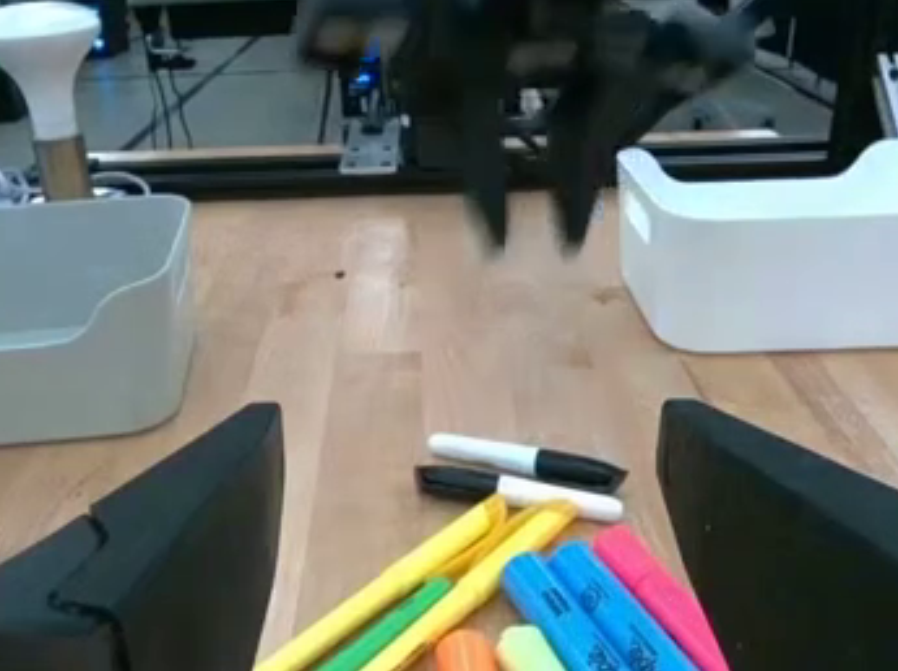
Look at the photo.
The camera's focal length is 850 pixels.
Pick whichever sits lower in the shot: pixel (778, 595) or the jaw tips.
pixel (778, 595)
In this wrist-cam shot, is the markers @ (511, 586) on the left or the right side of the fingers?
right
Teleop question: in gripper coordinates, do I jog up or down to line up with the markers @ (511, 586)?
down
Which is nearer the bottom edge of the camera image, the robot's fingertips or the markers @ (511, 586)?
the markers @ (511, 586)
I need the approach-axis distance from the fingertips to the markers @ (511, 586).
approximately 6 in
